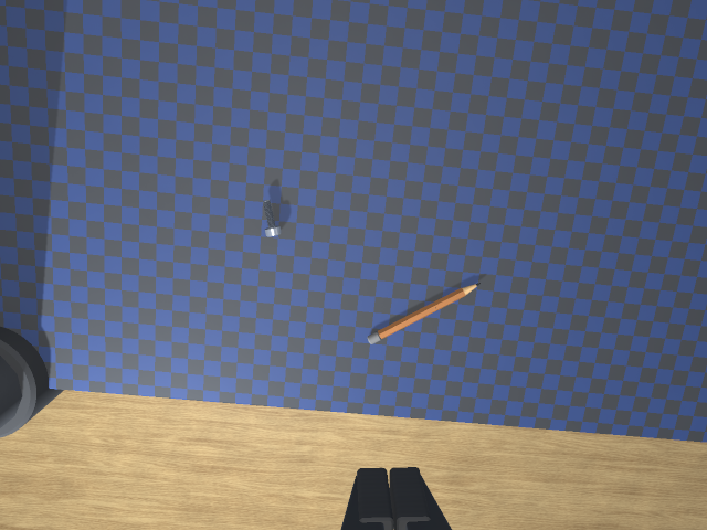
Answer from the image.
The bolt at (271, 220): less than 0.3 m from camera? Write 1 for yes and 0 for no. 0
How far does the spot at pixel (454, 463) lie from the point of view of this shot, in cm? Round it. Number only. 113
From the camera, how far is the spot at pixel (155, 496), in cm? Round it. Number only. 114
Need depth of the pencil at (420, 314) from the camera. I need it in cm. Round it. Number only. 40
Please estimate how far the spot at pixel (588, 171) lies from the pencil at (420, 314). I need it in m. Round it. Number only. 0.16
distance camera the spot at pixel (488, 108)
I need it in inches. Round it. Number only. 15
